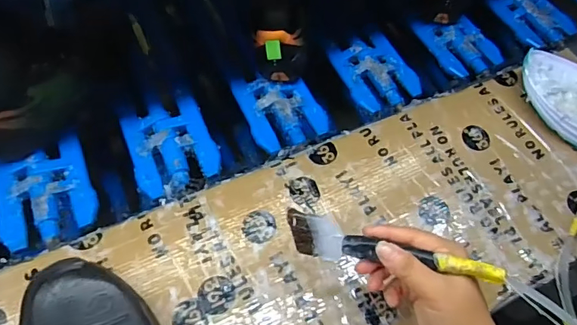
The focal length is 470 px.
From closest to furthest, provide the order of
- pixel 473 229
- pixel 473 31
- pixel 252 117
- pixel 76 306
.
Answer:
pixel 76 306
pixel 473 229
pixel 252 117
pixel 473 31

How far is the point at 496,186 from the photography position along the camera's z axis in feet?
1.66

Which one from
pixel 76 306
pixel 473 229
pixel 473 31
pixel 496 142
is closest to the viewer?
pixel 76 306

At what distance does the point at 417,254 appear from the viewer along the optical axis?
368mm

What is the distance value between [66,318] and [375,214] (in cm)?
29.3

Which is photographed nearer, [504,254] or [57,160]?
[504,254]

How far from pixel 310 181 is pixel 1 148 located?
1.161ft

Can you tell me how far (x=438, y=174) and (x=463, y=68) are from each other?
212 mm

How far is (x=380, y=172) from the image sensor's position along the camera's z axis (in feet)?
1.68

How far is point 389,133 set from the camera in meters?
0.54

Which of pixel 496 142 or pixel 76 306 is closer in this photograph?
pixel 76 306

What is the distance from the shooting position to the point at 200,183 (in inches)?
20.89

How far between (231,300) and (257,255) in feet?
0.15

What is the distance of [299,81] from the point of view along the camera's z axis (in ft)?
2.06

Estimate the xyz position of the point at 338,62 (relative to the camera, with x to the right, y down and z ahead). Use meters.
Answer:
(0.071, -0.140, 0.645)

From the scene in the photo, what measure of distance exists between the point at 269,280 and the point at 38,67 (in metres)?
0.34

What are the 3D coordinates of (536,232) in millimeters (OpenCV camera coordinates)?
(266, 74, 486)

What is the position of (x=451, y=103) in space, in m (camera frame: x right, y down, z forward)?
(0.200, -0.072, 0.557)

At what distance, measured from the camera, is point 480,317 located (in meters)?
0.35

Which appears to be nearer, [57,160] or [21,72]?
[21,72]

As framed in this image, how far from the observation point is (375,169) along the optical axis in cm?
51.4

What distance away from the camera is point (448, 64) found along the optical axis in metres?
0.64

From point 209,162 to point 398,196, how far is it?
224 millimetres
